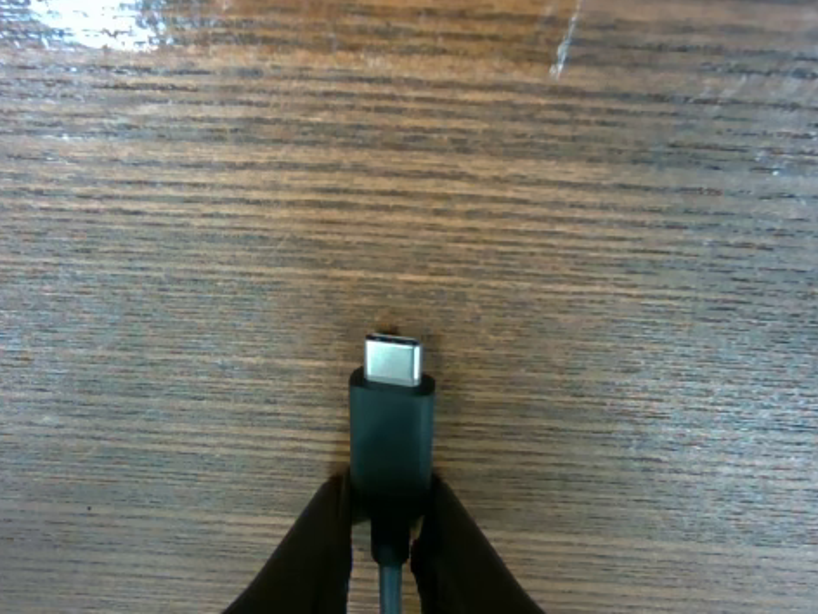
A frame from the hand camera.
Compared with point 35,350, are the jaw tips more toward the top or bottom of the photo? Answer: bottom
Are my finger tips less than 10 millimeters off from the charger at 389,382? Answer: no
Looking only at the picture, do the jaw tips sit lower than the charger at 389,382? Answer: yes
